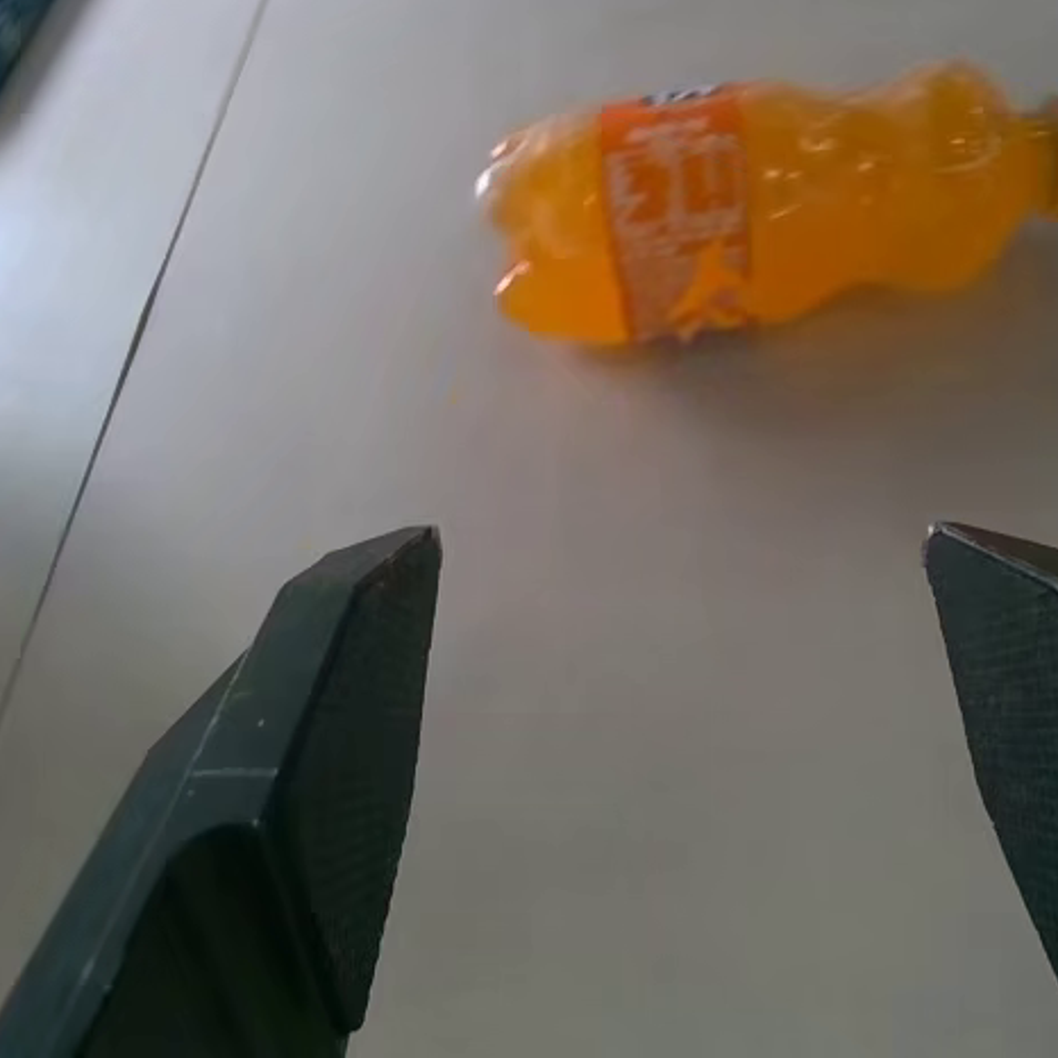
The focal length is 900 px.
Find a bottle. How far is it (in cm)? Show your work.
Pixel: (675, 216)
Endpoints: (792, 87), (825, 300)
Size in the image = sqrt((825 - 792)**2 + (300 - 87)**2) = 216 px
True size ~ 4.5 cm
Depth = focal length * true size / size in the image = 900 * 4.5 / 216 = 18.8 cm
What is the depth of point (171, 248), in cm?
30.6
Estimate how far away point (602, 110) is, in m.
0.197
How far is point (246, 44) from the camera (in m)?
0.348
